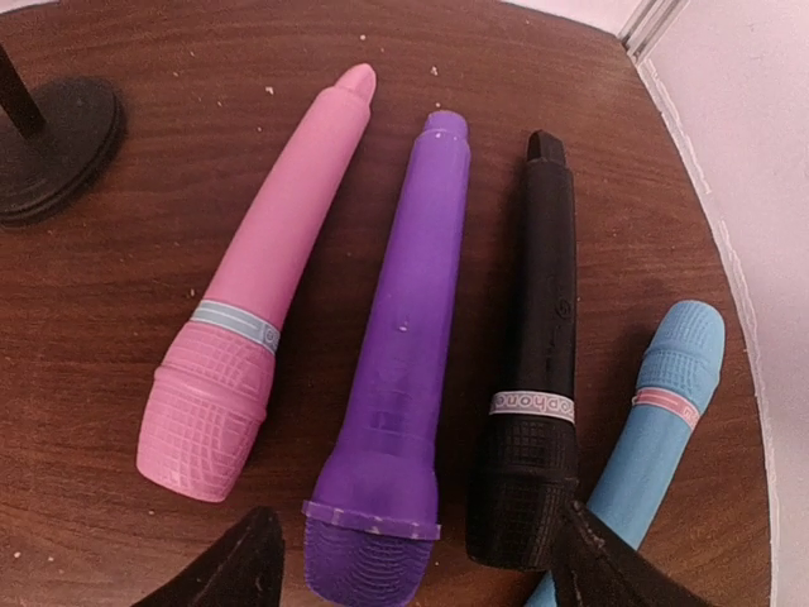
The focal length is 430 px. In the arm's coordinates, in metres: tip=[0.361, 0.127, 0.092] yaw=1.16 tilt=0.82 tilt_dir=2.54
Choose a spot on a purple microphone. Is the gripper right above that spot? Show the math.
Purple microphone: at (372, 508)
Spot straight below the gripper: (394, 514)
Gap right in the picture ~ -0.007 m
Gap up in the picture ~ 0.002 m
Picture right, in the arm's axes = (cos(yaw), sin(yaw)) = (cos(1.16), sin(1.16)) = (0.399, 0.917)
Picture up, in the arm's axes = (-sin(yaw), cos(yaw)) = (-0.917, 0.399)
Move = gap right * picture right + gap up * picture up = -0.007 * (0.399, 0.917) + 0.002 * (-0.917, 0.399) = (-0.005, -0.006) m
Target = tip + move = (0.361, 0.127) + (-0.005, -0.006) = (0.356, 0.121) m
Length of the move = sqrt((-0.005)**2 + (-0.006)**2) = 0.008 m
Lined up (within 0.02 m)? 0.008 < 0.02, so yes
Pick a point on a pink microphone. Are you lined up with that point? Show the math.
Pink microphone: at (206, 407)
Spot straight below the gripper: (394, 514)
Gap right in the picture ~ -0.063 m
Gap up in the picture ~ 0.032 m
Picture right, in the arm's axes = (cos(yaw), sin(yaw)) = (cos(1.16), sin(1.16)) = (0.399, 0.917)
Picture up, in the arm's axes = (-sin(yaw), cos(yaw)) = (-0.917, 0.399)
Move = gap right * picture right + gap up * picture up = -0.063 * (0.399, 0.917) + 0.032 * (-0.917, 0.399) = (-0.054, -0.045) m
Target = tip + move = (0.361, 0.127) + (-0.054, -0.045) = (0.307, 0.082) m
Length of the move = sqrt((-0.054)**2 + (-0.045)**2) = 0.070 m
Lined up (within 0.02 m)? 0.070 >= 0.02, so no
